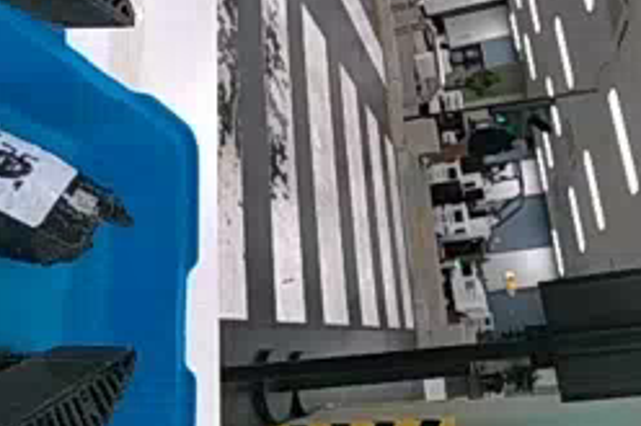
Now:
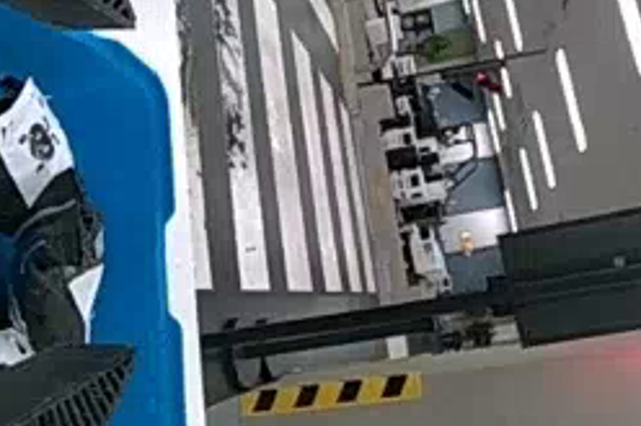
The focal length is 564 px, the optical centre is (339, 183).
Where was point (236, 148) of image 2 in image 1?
[278, 179]
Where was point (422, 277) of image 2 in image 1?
[463, 315]
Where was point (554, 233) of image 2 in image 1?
[598, 284]
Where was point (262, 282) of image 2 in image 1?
[298, 314]
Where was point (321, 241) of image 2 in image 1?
[360, 275]
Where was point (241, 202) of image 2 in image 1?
[281, 232]
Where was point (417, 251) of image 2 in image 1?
[458, 288]
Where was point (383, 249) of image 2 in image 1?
[424, 287]
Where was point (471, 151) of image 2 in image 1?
[518, 188]
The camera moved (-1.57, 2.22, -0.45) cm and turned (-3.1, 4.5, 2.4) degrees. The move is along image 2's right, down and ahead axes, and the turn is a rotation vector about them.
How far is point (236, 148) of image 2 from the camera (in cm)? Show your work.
Same point in image 1: (278, 179)
Lens distortion: small
Without the rotation = (278, 179) rotated by (3.1, -4.5, -2.4) degrees = (232, 152)
Parallax in x = 232 − 236 = -4 px, too small to triangulate
Estimated depth ≈ 300.5 cm
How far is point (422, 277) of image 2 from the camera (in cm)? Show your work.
Same point in image 1: (463, 315)
Lens distortion: small
Without the rotation = (463, 315) rotated by (3.1, -4.5, -2.4) degrees = (421, 277)
Parallax in x = 421 − 422 = -1 px, too small to triangulate
Estimated depth ≈ 902.2 cm
